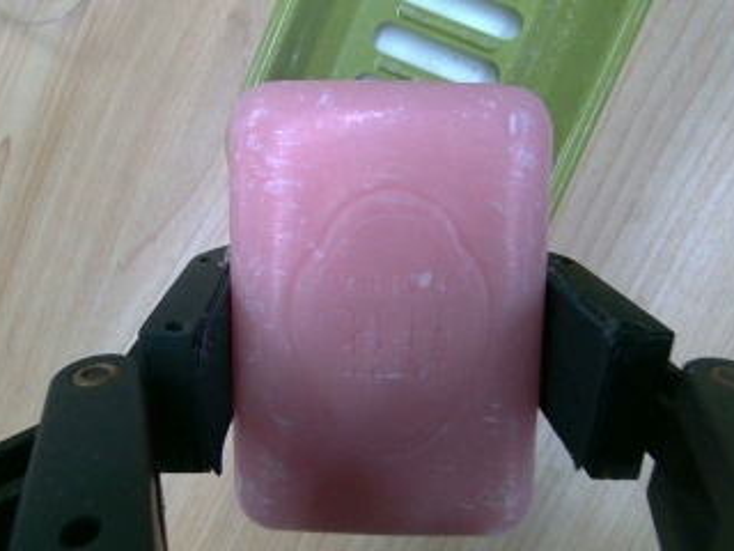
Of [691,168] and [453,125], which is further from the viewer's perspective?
[691,168]

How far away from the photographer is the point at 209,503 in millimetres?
179

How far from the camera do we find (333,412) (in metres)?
0.08

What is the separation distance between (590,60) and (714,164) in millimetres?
67

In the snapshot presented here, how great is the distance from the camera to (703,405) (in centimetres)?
6.6

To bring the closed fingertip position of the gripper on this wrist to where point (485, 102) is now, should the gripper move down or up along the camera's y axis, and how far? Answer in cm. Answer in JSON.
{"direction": "up", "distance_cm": 2.8}

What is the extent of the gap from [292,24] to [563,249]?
112 millimetres

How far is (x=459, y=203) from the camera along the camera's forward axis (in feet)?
0.25

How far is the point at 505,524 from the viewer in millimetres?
85

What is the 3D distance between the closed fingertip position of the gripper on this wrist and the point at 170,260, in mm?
92

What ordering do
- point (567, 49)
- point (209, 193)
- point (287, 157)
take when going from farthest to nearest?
point (209, 193), point (567, 49), point (287, 157)

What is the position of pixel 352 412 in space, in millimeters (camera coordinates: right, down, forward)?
(-2, 22, 79)

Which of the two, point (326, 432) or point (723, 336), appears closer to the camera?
point (326, 432)

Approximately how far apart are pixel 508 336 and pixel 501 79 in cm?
10.2

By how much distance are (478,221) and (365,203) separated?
0.02 meters

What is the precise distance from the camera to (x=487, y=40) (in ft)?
0.50

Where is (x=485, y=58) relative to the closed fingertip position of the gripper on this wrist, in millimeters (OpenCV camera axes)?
(35, -68, 42)

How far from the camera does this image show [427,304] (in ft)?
0.25

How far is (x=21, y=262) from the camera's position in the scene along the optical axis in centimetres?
17.0

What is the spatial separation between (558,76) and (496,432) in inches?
4.17

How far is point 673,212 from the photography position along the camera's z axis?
0.566 ft

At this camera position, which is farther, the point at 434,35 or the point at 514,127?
the point at 434,35

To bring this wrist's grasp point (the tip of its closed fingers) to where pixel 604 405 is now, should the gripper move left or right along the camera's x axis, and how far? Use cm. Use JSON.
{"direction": "right", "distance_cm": 3.2}

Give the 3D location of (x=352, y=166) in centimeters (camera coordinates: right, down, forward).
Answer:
(-0.2, -1.5, 7.0)

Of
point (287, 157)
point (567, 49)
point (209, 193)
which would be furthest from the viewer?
point (209, 193)

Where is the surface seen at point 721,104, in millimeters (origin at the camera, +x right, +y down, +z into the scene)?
(115, -56, 170)
